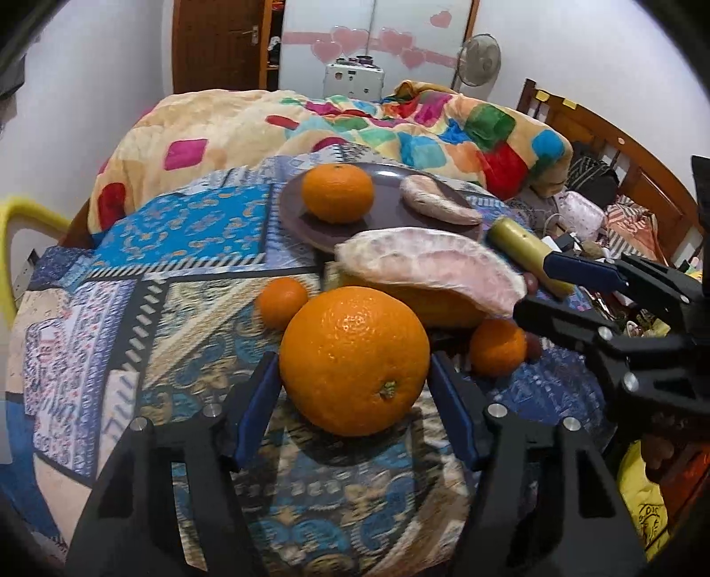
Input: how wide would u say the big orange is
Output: 60mm
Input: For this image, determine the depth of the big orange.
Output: 92mm
